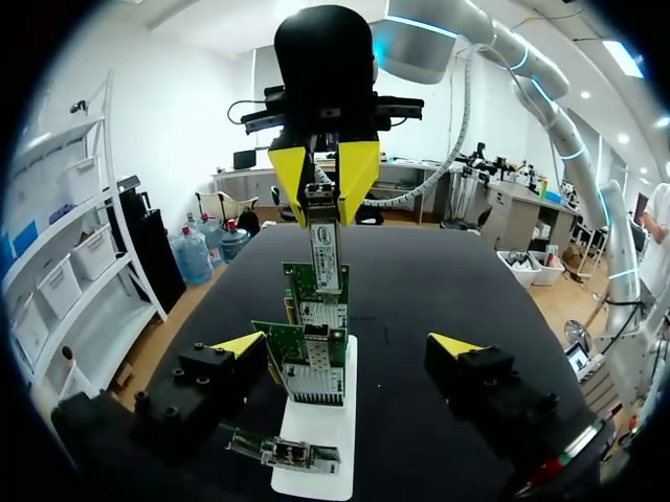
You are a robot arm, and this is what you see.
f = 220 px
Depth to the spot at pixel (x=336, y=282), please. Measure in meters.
Depth: 0.141 m.

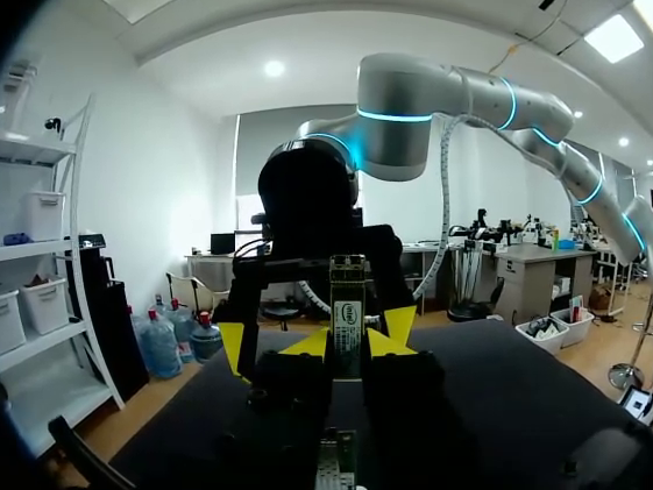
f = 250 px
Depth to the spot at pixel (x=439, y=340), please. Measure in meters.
Depth: 0.476 m.

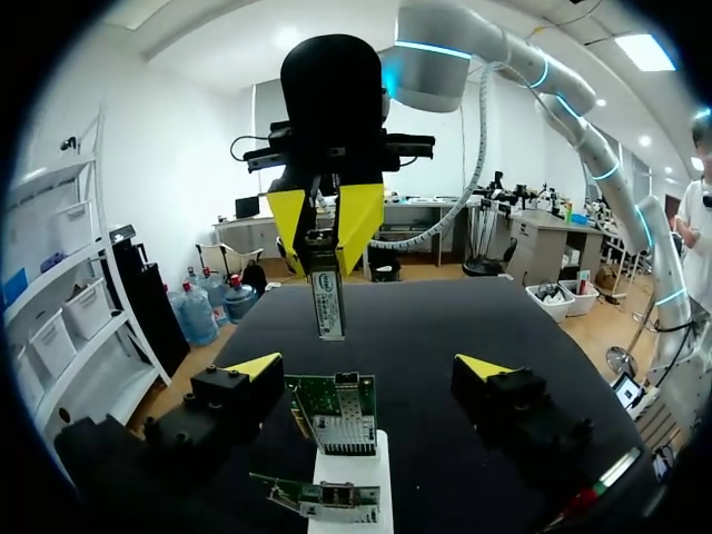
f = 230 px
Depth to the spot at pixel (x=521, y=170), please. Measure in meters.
Depth: 2.381 m.

